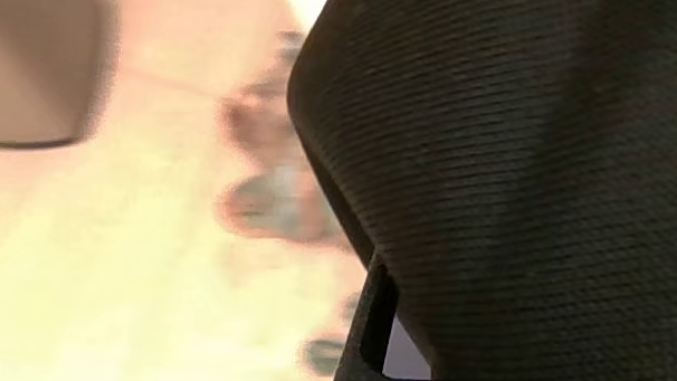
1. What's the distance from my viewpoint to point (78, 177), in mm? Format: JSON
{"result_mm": 920}
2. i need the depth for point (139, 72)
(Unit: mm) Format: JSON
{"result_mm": 970}
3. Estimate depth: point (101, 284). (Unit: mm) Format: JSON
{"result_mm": 874}
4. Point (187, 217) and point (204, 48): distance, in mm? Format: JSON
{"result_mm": 235}
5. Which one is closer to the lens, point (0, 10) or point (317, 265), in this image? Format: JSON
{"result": "point (0, 10)"}
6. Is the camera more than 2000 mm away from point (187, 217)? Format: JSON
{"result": false}
